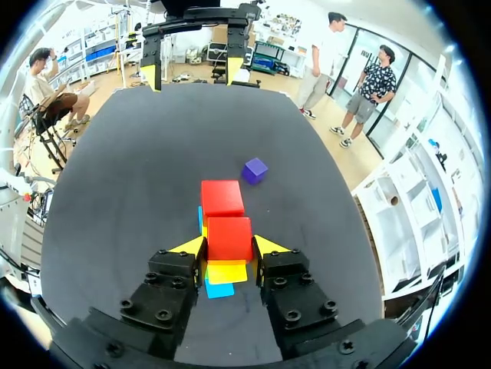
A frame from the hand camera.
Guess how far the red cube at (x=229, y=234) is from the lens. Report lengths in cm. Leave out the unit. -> 9.8
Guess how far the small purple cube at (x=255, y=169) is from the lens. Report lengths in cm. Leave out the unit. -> 26.4
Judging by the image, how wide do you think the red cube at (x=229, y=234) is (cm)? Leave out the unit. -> 2.8
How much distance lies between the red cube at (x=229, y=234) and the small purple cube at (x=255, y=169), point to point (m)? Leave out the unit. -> 0.177
